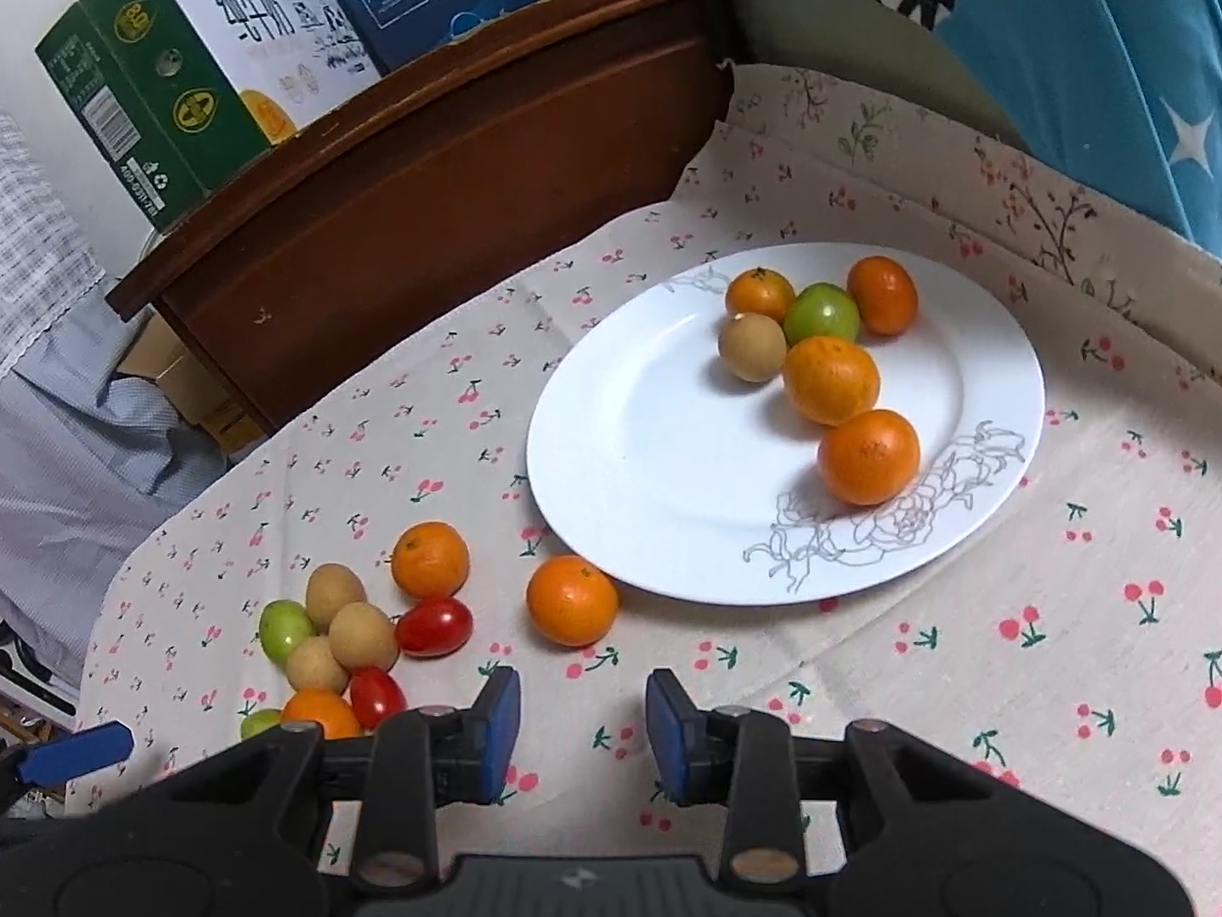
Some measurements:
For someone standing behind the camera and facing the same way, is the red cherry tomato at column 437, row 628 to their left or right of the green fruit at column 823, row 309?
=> left
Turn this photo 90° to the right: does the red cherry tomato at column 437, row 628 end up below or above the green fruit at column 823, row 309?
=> above
